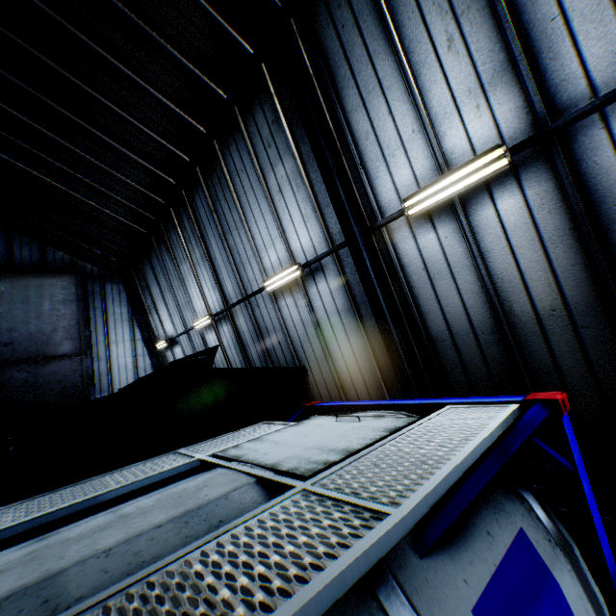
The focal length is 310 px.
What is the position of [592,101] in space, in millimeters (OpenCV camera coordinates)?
(3486, -2531, 3775)

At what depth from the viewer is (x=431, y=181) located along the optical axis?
218 inches

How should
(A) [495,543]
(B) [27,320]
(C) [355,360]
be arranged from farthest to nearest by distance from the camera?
1. (B) [27,320]
2. (C) [355,360]
3. (A) [495,543]

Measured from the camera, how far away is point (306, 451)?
7.26 feet

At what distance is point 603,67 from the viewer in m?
3.82

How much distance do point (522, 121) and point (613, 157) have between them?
1.24m

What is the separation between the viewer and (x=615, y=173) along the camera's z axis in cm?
398

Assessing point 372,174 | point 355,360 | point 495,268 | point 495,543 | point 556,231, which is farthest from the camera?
point 355,360

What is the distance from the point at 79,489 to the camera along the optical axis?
7.87 feet

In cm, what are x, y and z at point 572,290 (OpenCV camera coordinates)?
(392, -26, 457)

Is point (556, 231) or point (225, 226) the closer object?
point (556, 231)

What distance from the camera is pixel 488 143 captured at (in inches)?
190

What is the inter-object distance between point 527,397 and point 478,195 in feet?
12.7

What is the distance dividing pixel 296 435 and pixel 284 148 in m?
7.18

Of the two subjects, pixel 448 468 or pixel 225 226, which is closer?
pixel 448 468

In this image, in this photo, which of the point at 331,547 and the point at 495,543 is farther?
the point at 495,543

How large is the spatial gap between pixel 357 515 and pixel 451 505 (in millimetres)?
750

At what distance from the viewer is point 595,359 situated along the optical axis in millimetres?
4582

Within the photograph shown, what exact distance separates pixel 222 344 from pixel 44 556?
11529 mm

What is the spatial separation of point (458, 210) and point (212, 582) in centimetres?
574

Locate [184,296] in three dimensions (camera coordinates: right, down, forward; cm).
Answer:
(-568, -51, 1415)

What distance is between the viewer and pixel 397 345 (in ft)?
20.4

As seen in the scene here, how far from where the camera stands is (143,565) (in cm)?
127
